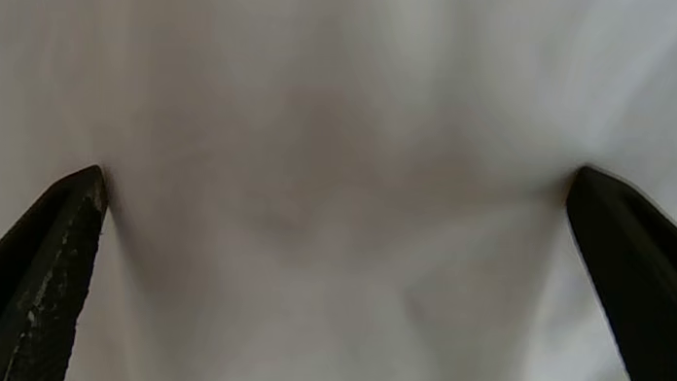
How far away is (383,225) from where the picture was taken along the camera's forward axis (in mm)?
131

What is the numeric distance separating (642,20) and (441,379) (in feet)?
0.278

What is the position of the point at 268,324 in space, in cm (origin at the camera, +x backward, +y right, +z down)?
(-14.0, -1.6, 3.0)

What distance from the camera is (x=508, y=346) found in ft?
0.474

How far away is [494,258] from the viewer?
0.135m

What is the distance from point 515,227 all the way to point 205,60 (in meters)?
0.070

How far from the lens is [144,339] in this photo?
5.62 inches

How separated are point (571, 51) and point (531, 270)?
4.7 cm

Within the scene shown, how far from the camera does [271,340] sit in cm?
14.2

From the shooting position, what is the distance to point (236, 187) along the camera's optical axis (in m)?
0.126

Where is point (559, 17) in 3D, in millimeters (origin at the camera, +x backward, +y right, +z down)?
(-113, 37, -29)

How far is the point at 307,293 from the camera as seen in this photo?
13.7 centimetres

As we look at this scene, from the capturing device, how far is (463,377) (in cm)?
14.8

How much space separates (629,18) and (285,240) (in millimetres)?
75

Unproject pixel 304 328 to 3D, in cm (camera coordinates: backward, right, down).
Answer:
(-14.1, -0.8, 3.1)

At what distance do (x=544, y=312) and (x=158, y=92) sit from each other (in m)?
0.093

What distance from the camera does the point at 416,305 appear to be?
14.0cm

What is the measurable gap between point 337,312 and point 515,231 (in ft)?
0.135
